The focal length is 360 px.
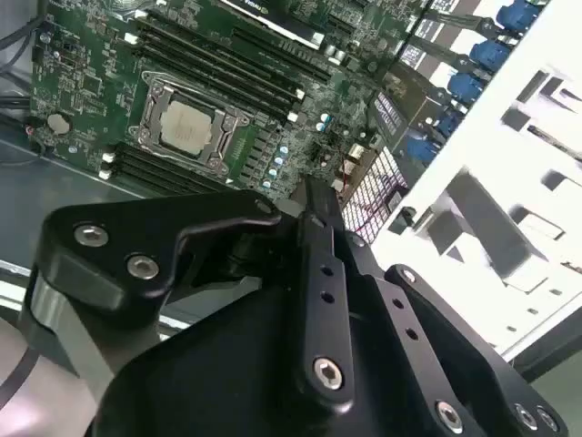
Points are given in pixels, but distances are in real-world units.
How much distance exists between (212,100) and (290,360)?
301 millimetres

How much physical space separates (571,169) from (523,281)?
6.90 inches

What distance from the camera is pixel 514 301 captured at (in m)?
0.474

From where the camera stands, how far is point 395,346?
0.080 m

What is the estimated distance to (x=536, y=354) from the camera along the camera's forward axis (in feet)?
5.561

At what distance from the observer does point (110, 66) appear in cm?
31.7

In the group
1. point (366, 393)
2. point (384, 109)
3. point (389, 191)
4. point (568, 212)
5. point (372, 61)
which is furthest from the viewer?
point (568, 212)

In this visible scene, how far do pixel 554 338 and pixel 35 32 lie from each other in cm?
207.1

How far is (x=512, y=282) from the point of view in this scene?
267 millimetres

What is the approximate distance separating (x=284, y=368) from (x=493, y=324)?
0.530 metres

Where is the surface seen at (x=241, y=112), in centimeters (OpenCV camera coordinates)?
(-4.5, -9.6, 33.4)

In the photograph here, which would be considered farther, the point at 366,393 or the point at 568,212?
the point at 568,212

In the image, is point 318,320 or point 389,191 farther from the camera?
point 389,191

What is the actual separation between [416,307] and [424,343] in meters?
0.029

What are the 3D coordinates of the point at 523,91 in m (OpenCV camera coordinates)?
(0.194, -0.103, 0.296)

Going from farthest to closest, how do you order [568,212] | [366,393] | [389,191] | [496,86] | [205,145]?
[568,212] > [205,145] > [389,191] > [496,86] > [366,393]

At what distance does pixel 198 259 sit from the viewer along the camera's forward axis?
0.326 ft

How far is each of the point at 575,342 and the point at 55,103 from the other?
211.1cm

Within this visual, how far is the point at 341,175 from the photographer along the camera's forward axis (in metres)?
0.346

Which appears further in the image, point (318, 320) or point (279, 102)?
point (279, 102)

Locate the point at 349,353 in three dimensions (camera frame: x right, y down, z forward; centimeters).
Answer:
(1.2, 2.8, 7.2)

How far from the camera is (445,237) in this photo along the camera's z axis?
0.388 meters

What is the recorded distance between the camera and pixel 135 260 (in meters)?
0.075
